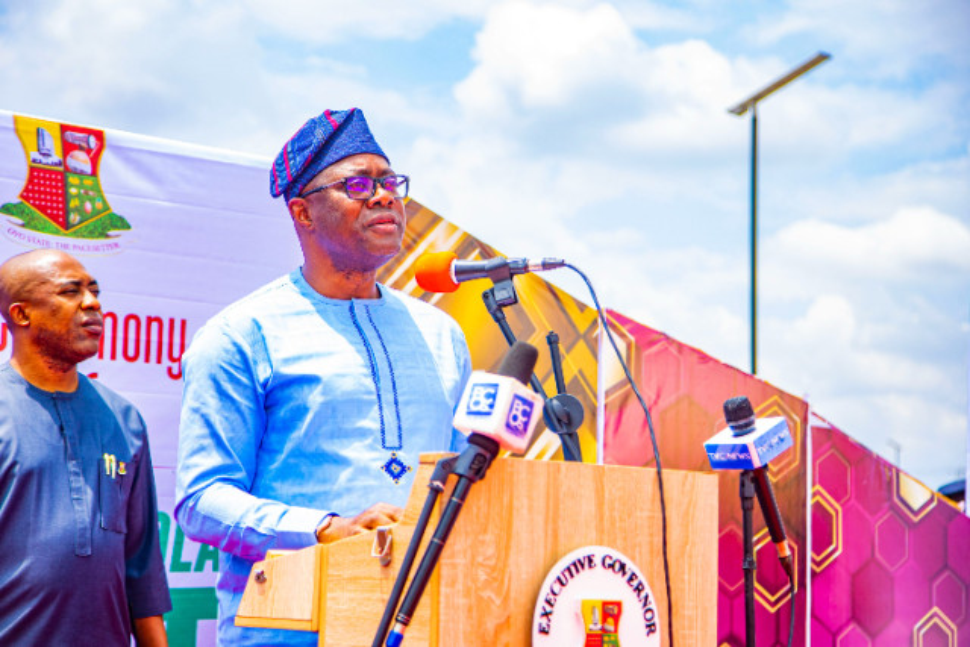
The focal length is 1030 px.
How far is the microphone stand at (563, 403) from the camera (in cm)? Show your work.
Edges: (493, 287), (581, 460)
True span parallel to the image plane ≈ 42.2 cm
Span in the image = √((581 − 493)² + (460 − 287)²) = 194 px
Depth = focal length × true span / span in the image = 1030 × 42.2 / 194 = 224.1 cm
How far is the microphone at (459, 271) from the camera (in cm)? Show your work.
Edges: (414, 266), (564, 266)
True span parallel to the image plane ≈ 36.6 cm
Span in the image = 564 − 414 = 150 px
Depth = focal length × true span / span in the image = 1030 × 36.6 / 150 = 251.3 cm
